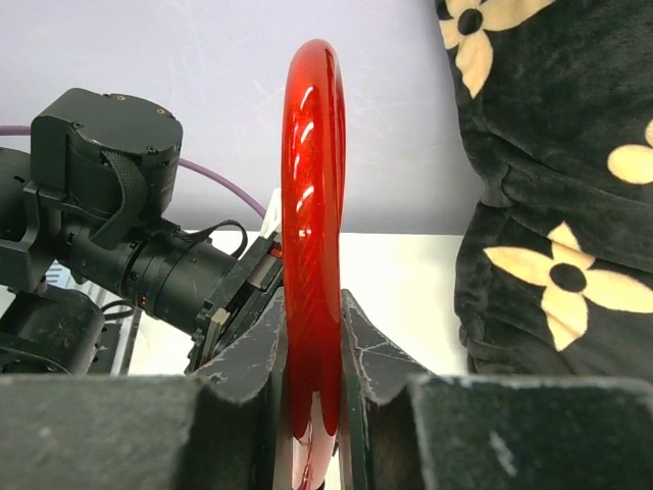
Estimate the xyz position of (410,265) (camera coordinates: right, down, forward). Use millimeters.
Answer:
(125, 31, 656)

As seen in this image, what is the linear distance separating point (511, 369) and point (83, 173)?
0.44 m

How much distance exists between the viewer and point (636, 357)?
44.6 cm

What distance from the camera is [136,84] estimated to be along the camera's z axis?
545 millimetres

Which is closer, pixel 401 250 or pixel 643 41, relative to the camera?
pixel 643 41

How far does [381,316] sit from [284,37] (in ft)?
1.21

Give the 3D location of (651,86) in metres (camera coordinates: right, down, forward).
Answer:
(0.302, -0.148, 0.411)

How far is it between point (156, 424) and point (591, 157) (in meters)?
0.51

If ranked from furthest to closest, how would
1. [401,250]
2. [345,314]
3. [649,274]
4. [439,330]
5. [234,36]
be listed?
[401,250] > [439,330] > [234,36] > [649,274] > [345,314]

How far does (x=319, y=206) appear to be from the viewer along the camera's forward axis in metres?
0.10

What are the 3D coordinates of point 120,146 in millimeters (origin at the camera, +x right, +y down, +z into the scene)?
(-101, -48, 215)

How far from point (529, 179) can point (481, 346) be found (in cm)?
19.1

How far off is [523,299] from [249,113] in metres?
0.41

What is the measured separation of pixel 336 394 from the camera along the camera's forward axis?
0.345ft

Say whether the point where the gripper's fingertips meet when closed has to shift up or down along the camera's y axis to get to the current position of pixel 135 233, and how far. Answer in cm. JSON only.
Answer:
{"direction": "up", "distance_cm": 2.4}

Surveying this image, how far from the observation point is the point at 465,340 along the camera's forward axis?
50.0 cm

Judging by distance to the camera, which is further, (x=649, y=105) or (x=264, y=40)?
(x=264, y=40)

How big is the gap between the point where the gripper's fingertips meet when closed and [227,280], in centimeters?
11.4

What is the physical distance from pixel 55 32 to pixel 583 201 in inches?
23.85

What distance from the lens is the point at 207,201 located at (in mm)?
670

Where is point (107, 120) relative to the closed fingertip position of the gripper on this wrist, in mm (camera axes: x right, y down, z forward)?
(-108, -81, 73)

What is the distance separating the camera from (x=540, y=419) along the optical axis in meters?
0.03

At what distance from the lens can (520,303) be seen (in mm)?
486

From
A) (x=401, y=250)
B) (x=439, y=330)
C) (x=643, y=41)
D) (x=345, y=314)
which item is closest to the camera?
(x=345, y=314)

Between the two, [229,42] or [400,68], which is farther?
[400,68]

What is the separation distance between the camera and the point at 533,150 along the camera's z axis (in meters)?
0.48

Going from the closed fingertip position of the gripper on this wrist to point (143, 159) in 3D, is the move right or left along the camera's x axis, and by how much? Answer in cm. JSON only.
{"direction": "left", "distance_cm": 8.8}
